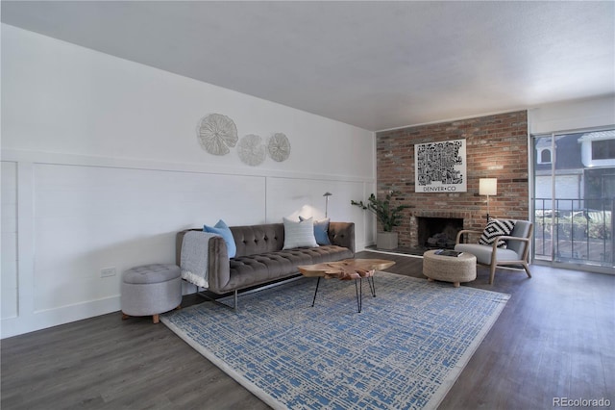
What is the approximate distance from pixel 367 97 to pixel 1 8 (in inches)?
155

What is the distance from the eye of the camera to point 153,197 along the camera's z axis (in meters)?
3.46

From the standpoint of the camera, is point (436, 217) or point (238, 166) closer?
point (238, 166)

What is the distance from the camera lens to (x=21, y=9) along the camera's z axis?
2.41 meters

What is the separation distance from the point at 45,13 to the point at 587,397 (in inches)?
181

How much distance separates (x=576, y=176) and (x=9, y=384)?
277 inches

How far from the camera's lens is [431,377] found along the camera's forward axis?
1.95 m

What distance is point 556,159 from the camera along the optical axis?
512 cm

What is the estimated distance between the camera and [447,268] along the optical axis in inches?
152

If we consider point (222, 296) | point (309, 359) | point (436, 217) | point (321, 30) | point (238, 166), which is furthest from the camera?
point (436, 217)

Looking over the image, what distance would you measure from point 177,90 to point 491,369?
13.3 ft

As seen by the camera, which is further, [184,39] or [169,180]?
[169,180]

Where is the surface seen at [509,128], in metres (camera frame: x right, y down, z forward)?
(3.53, -1.33, 5.36)

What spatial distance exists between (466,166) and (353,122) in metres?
2.31

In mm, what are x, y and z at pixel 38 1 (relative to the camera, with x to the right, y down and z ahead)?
(-2024, -1532, 2316)

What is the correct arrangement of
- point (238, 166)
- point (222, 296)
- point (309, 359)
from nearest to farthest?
point (309, 359)
point (222, 296)
point (238, 166)

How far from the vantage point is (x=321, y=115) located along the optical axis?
18.3 ft

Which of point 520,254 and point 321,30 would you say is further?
point 520,254

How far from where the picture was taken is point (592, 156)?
4.81 metres

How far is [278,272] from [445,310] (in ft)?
5.82

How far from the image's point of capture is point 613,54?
319 centimetres

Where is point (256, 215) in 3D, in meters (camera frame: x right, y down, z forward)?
(-0.76, 0.15, 4.54)

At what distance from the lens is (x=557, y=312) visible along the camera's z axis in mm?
3047
